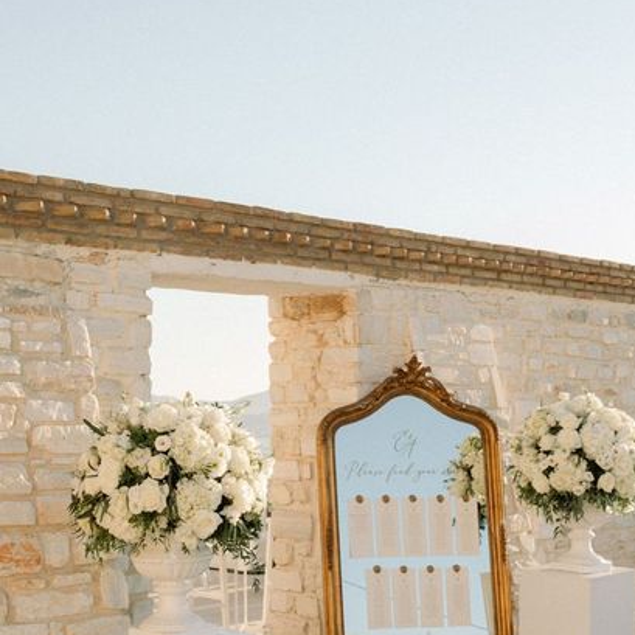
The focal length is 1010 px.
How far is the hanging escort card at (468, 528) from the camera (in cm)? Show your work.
Endpoints: (461, 500), (466, 556)
Real size ≈ 37.7 cm
Size in the image = √((466 - 461)² + (556 - 500)²) = 56 px
Depth = focal length × real size / size in the image = 1010 × 37.7 / 56 = 679.9 cm
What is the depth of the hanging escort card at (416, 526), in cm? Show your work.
Endpoints: (413, 495), (415, 556)
Real size ≈ 40.1 cm
Size in the image = √((415 - 413)² + (556 - 495)²) = 61 px
Depth = focal length × real size / size in the image = 1010 × 40.1 / 61 = 664.0 cm
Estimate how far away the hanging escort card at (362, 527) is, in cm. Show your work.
Endpoints: (359, 495), (362, 558)
Real size ≈ 40.7 cm
Size in the image = √((362 - 359)² + (558 - 495)²) = 63 px
Depth = focal length × real size / size in the image = 1010 × 40.7 / 63 = 652.5 cm
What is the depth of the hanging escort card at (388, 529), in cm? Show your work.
Endpoints: (386, 495), (389, 557)
Real size ≈ 40.2 cm
Size in the image = √((389 - 386)² + (557 - 495)²) = 62 px
Depth = focal length × real size / size in the image = 1010 × 40.2 / 62 = 654.9 cm
